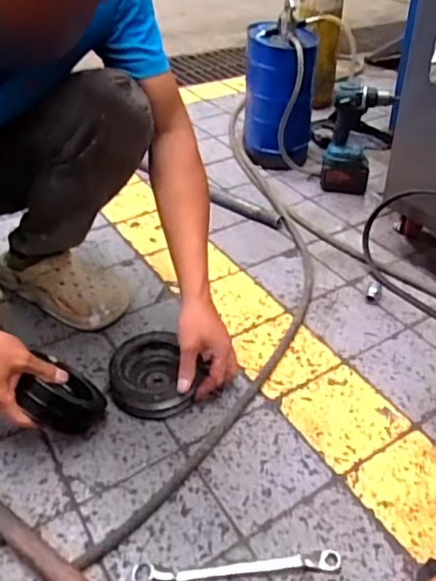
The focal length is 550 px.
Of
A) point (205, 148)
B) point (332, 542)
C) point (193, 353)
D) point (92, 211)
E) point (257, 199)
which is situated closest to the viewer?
point (332, 542)

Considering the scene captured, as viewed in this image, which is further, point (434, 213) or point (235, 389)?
point (434, 213)

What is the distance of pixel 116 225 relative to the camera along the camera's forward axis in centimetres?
130.6

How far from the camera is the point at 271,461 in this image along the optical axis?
2.602 ft

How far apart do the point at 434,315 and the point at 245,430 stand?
44.1 centimetres

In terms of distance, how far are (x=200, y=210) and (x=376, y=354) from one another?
15.47 inches

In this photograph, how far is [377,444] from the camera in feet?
2.651

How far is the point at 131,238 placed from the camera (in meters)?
1.265

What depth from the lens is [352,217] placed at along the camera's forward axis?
130.9 cm

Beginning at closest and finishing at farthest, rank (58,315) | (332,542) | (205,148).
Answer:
(332,542), (58,315), (205,148)

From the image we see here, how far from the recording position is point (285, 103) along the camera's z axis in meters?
1.368

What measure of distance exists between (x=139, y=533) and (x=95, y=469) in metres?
0.117

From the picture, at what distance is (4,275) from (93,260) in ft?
0.577

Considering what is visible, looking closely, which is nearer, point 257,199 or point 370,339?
point 370,339

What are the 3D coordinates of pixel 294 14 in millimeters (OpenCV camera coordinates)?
(193, -696, 1333)

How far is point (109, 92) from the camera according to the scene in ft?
2.394

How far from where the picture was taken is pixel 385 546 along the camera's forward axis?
70.0cm

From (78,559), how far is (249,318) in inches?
19.00

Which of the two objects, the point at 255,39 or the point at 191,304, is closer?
the point at 191,304

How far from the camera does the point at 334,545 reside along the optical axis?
2.302ft

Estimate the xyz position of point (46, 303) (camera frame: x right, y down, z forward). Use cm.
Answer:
(-30.9, 2.1, 102.1)

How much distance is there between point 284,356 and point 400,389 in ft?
0.634

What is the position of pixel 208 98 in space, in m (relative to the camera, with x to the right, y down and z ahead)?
(-0.038, -0.722, 2.029)
